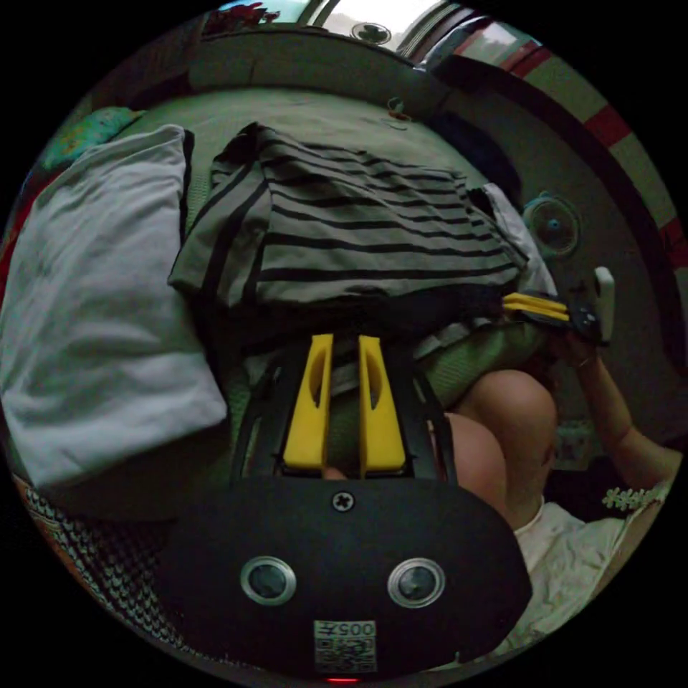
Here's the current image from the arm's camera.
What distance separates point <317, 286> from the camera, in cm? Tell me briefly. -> The distance between the lens and point <317, 286> is 17.8 centimeters.
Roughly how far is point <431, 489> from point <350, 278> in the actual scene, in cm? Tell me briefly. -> The Euclidean distance from point <431, 489> to point <350, 278> measures 18.8 centimeters.
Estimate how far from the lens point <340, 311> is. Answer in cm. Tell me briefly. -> Point <340, 311> has a depth from the camera of 19.9 centimeters.
